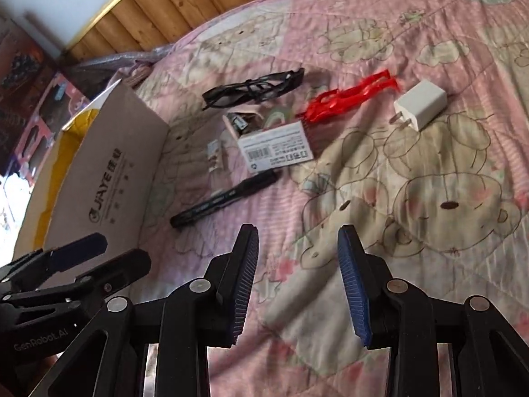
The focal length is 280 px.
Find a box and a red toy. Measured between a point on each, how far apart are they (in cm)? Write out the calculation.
Box: at (97, 173), depth ≈ 28.2 cm
Red toy: at (330, 103), depth ≈ 28.2 cm
Offset across the image ≈ 28.7 cm
Depth offset = 28.2 − 28.2 = 0.0 cm
Total distance = √(offset across the image² + depth offset²) = √(28.7² + 0.0²) = 28.7 cm
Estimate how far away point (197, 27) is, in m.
0.628
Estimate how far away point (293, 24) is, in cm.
45.3
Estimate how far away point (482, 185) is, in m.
0.181
